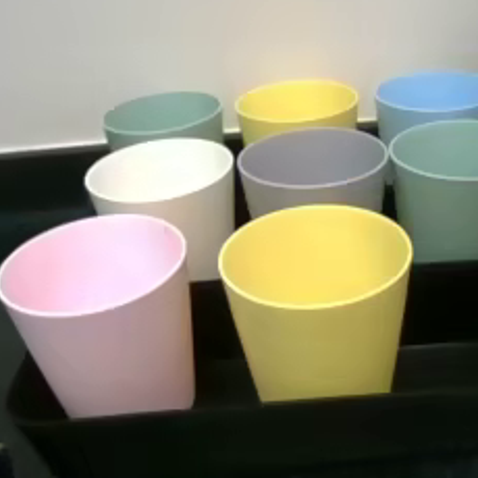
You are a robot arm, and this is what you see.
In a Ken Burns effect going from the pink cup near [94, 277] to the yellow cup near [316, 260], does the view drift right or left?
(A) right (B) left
(A)
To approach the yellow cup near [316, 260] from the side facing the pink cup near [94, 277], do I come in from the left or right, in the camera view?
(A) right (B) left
(B)
